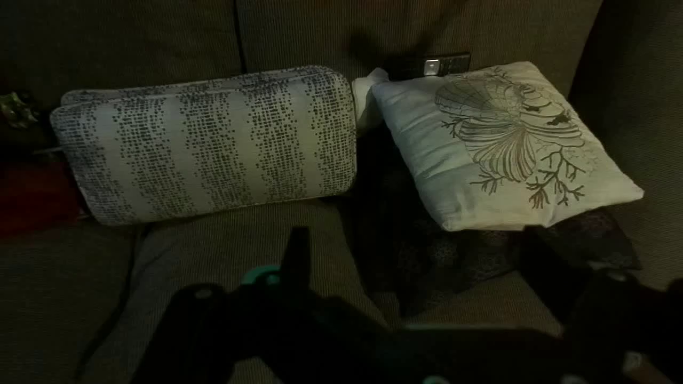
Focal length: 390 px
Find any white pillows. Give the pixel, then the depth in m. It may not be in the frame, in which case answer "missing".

column 229, row 144, 0.758 m

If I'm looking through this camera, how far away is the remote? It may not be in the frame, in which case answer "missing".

About 0.920 m

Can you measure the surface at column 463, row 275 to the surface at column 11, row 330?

About 0.837 m

